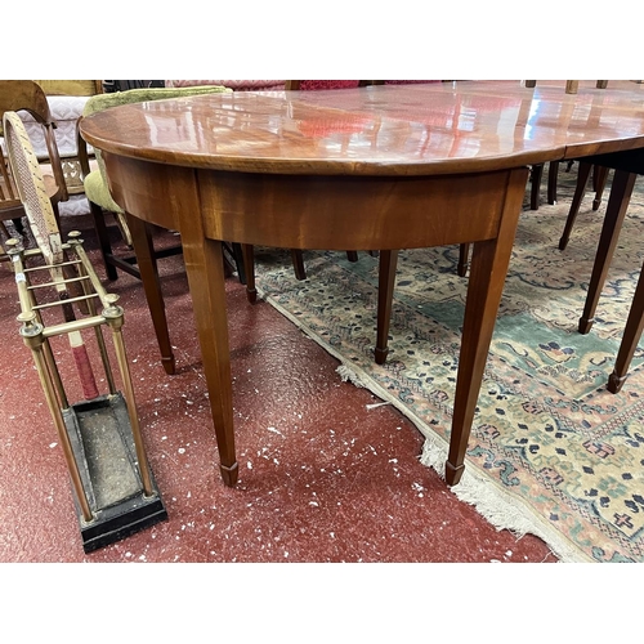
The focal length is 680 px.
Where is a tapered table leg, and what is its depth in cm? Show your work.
Pixel: (482, 321)
Opposite edges: (448, 483), (518, 169)
Size in the image = sqrt((518 - 448)^2 + (483 - 169)^2) = 322 px
True size ≈ 76.9 cm
Depth = focal length * true size / size in the image = 680 * 76.9 / 322 = 162.4 cm
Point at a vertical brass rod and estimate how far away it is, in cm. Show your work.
Pixel: (62, 432)
Opposite edges: (27, 340), (89, 522)
Size in the image = sqrt((89 - 27)^2 + (522 - 340)^2) = 192 px
True size ≈ 43.7 cm
Depth = focal length * true size / size in the image = 680 * 43.7 / 192 = 154.8 cm
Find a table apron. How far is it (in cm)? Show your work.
Pixel: (317, 204)
Opposite edges: (112, 192), (499, 215)
Size in the image = sqrt((499 - 112)^2 + (215 - 192)^2) = 388 px
True size ≈ 81.8 cm
Depth = focal length * true size / size in the image = 680 * 81.8 / 388 = 143.4 cm
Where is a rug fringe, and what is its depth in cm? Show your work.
Pixel: (435, 459)
Opposite edges: (258, 291), (569, 562)
Size in the image = sqrt((569 - 258)^2 + (562 - 291)^2) = 413 px
True size ≈ 111.6 cm
Depth = focal length * true size / size in the image = 680 * 111.6 / 413 = 183.7 cm
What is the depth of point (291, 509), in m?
1.845
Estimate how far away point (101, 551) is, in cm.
174.1
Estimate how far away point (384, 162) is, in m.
1.323
